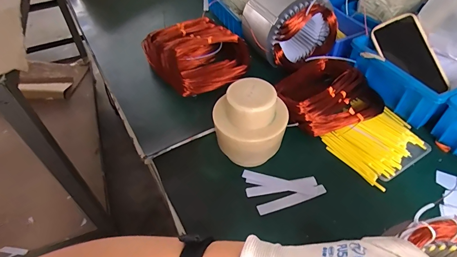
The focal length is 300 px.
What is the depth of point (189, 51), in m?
0.606
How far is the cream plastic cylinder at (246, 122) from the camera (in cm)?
46.3
